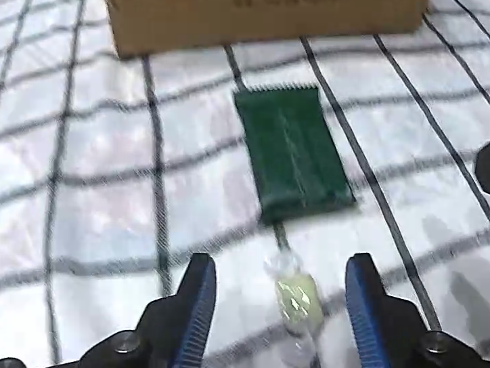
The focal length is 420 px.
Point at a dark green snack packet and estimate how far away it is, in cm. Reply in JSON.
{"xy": [298, 170], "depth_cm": 21.2}
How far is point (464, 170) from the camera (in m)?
0.23
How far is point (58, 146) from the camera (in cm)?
22.2
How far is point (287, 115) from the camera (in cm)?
23.7
